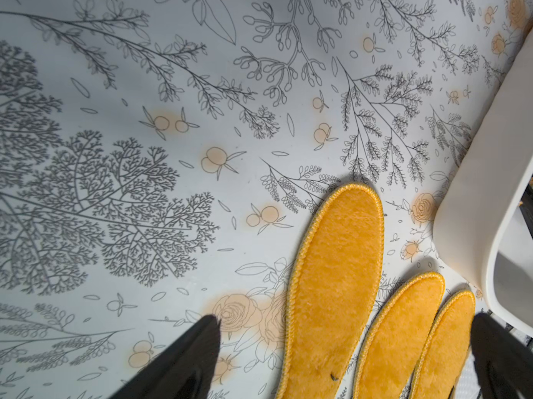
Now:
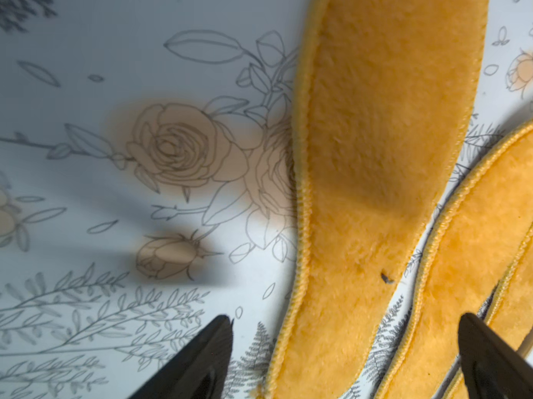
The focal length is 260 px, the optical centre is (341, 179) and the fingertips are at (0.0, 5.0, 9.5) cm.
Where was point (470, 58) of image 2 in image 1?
[376, 255]
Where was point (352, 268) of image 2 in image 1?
[313, 372]
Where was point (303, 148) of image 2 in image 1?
[291, 310]
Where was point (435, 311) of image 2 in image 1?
[367, 397]
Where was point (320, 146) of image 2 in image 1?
[300, 308]
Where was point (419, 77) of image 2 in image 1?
[350, 269]
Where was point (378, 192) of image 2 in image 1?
[329, 327]
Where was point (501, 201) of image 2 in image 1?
[404, 321]
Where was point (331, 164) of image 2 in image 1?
[305, 316]
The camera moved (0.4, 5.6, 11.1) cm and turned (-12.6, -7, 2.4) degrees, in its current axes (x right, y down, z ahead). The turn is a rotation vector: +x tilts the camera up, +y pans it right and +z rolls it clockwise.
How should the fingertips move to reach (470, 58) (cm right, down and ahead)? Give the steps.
Same point in image 1: (376, 255)
Lens distortion: small, but non-square pixels can throw off triangulation
Depth ≈ 10.5 cm
Right of the camera ≈ 5.2 cm
Down from the camera ≈ -4.6 cm
Offset = (right, down, depth) - fingertips = (5.2, -4.6, 10.5) - (0.0, 5.0, 9.5) = (5.2, -9.6, 1.0) cm
Between the fingers? no
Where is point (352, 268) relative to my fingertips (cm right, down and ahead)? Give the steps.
Same point in image 1: (313, 372)
Lens distortion: small, but non-square pixels can throw off triangulation
Depth ≈ 11.8 cm
Right of the camera ≈ 0.5 cm
Down from the camera ≈ 3.8 cm
Offset = (right, down, depth) - fingertips = (0.5, 3.8, 11.8) - (0.0, 5.0, 9.5) = (0.5, -1.2, 2.3) cm
Between the fingers? no
